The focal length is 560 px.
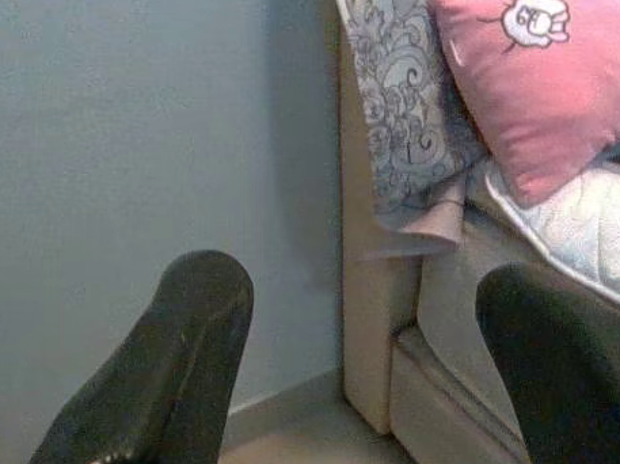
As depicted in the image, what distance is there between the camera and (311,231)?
2.916 ft

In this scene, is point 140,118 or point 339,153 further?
point 339,153

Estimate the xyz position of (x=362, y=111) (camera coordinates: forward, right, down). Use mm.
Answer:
(643, 62, -139)

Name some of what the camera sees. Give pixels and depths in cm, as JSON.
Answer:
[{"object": "grey patterned pillow", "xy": [399, 76], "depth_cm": 63.3}]

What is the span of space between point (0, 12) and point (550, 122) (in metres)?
0.596

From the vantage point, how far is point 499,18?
0.607 m

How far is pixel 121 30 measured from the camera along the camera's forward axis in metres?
0.646

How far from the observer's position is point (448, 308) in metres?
0.753

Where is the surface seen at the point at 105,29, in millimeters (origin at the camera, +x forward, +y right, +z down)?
(638, -233, -231)

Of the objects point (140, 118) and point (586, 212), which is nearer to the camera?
point (586, 212)

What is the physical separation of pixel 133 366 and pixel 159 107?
681 mm

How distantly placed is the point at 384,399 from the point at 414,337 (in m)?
0.159

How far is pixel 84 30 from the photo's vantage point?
2.066 ft

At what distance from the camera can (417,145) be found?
658 mm

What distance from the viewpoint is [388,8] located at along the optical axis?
617 mm

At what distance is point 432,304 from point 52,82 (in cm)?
56.4

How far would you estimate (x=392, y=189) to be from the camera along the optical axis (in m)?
0.674

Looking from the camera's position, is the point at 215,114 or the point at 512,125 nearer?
the point at 512,125
